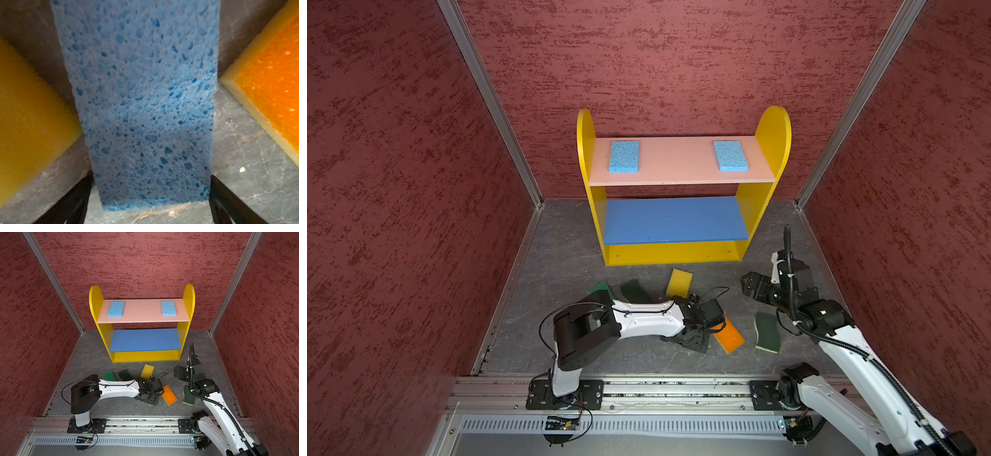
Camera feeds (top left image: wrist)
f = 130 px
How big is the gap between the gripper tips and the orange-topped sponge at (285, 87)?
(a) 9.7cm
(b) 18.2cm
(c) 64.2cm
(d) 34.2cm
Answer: a
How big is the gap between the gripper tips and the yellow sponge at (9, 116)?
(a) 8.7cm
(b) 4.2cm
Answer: a
